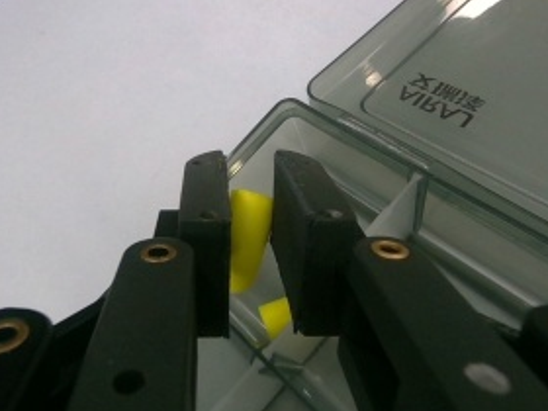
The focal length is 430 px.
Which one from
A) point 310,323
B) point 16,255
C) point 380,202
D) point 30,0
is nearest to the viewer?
point 310,323

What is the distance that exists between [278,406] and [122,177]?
12.2 cm

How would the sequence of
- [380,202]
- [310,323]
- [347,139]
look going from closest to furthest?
[310,323] < [347,139] < [380,202]

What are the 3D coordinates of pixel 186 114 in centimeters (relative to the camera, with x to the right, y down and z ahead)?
(-4.2, -4.4, 20.2)

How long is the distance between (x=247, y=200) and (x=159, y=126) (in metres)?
0.12

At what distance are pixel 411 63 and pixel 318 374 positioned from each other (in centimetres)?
12.8

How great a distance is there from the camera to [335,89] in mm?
186

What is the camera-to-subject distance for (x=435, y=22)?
18.8 centimetres

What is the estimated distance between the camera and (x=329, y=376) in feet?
0.46

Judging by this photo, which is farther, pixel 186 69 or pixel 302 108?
pixel 186 69

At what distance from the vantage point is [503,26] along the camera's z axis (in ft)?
0.59

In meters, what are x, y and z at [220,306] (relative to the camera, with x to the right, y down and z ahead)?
(-0.011, 0.020, 0.084)

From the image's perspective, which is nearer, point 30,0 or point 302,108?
point 302,108

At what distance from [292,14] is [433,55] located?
2.80 inches

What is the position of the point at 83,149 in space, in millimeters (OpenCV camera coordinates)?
(-99, -29, 210)

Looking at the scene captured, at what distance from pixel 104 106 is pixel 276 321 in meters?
0.15

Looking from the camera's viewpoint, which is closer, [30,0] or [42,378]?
[42,378]

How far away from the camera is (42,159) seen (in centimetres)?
21.4

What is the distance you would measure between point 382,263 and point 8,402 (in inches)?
2.27

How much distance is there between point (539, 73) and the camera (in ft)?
0.55

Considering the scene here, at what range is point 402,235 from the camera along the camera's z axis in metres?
0.14

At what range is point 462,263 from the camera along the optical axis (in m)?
0.15

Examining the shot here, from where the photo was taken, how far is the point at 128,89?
0.22 metres
